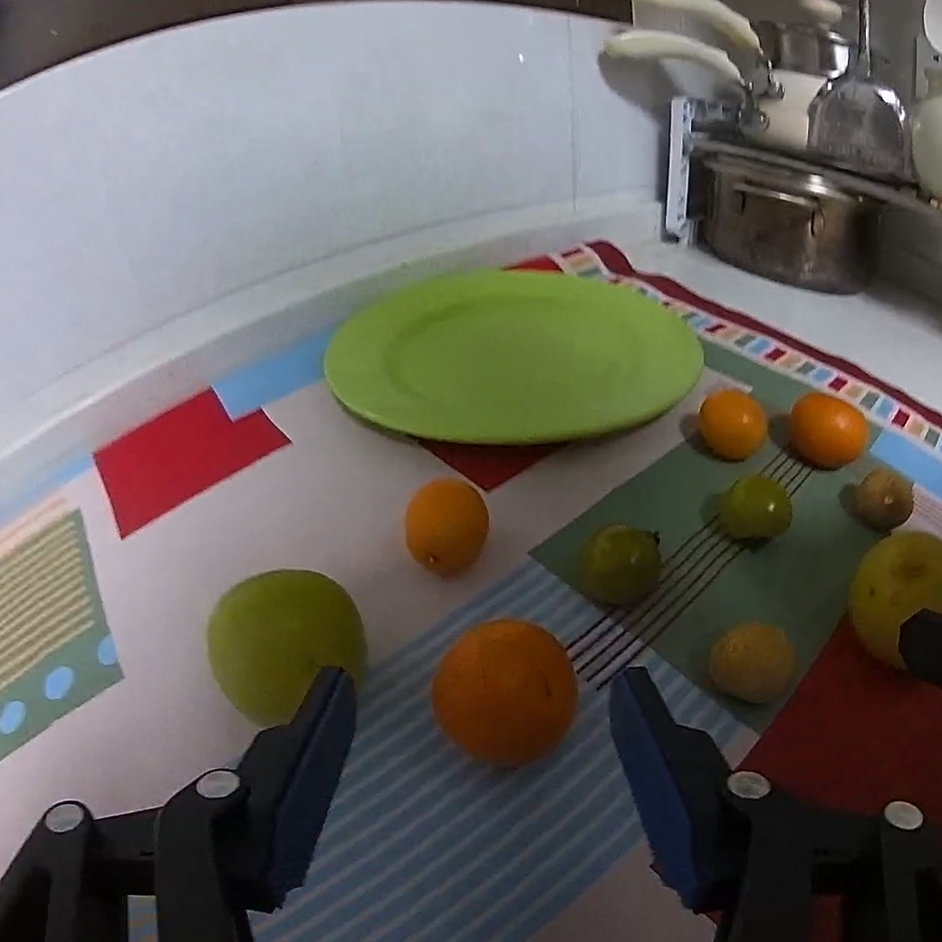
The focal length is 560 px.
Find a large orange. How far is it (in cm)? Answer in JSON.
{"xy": [505, 690], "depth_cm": 13.7}
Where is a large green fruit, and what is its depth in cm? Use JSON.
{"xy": [284, 625], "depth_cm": 14.3}
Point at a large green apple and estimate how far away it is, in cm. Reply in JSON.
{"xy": [908, 571], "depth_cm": 14.1}
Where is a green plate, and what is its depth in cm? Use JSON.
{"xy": [475, 355], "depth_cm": 32.3}
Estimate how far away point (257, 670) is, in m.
0.139
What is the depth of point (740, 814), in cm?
6.7
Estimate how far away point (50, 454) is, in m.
0.259
